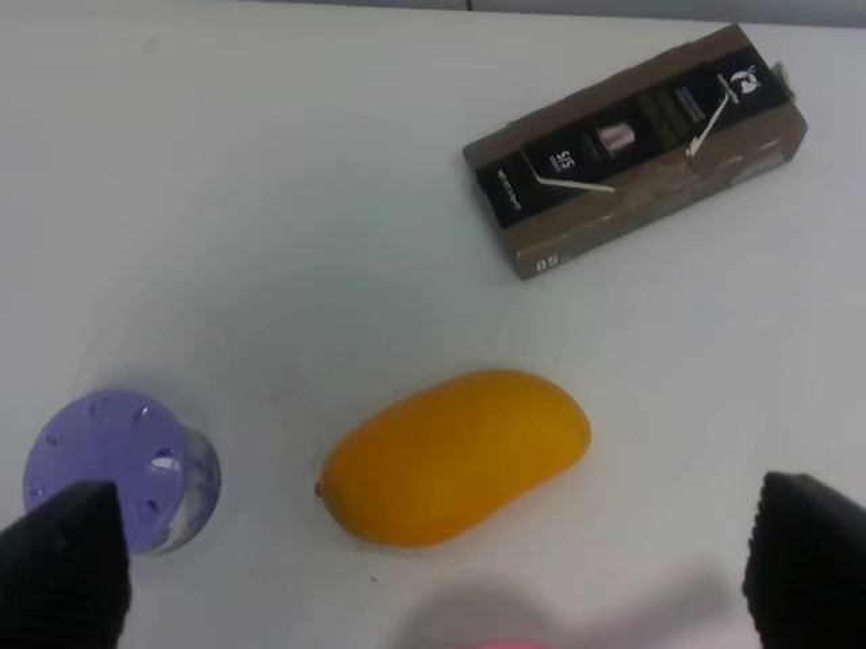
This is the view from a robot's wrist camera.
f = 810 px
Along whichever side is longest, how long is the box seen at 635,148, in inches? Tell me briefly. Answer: The actual length of the box seen at 635,148 is close to 5.8 in.
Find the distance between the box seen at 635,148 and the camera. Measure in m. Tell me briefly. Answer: The box seen at 635,148 sits 0.381 m from the camera.
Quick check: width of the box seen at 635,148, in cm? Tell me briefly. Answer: The estimated width of the box seen at 635,148 is 7.1 cm.
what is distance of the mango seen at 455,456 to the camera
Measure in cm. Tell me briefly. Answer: The mango seen at 455,456 is at a depth of 33.6 cm.
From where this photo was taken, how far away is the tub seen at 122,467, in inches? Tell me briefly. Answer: The camera sees the tub seen at 122,467 at a depth of 14.2 in.
